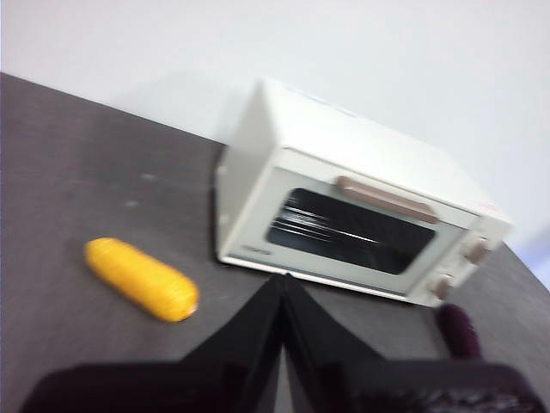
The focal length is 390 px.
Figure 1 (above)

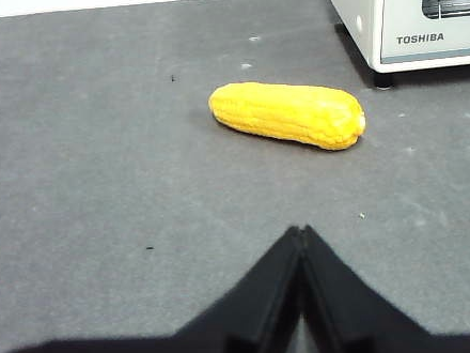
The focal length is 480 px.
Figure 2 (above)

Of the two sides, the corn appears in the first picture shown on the left.
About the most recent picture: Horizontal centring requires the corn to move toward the left.
